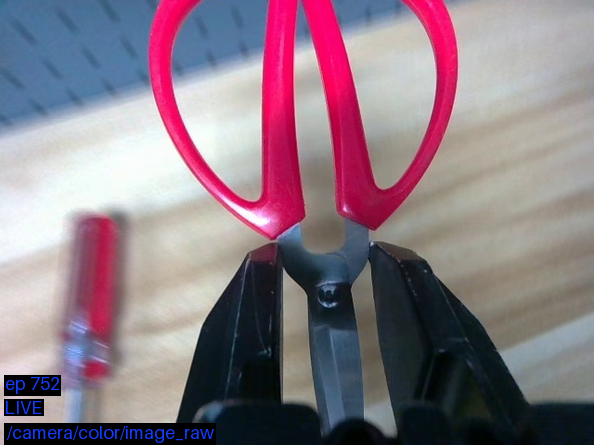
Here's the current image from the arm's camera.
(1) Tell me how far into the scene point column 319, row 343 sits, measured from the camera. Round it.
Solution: 10 cm
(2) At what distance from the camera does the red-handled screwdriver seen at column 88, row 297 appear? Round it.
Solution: 19 cm
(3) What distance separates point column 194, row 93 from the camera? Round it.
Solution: 26 cm
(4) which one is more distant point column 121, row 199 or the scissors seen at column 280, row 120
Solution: Point column 121, row 199
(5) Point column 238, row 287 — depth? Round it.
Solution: 8 cm
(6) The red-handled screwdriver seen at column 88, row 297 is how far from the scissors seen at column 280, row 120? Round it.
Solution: 15 cm
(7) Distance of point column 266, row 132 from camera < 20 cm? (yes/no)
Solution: Yes
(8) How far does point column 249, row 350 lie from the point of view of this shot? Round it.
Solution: 7 cm
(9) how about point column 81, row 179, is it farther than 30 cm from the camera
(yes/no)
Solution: No
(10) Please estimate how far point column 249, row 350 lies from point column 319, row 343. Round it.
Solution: 4 cm
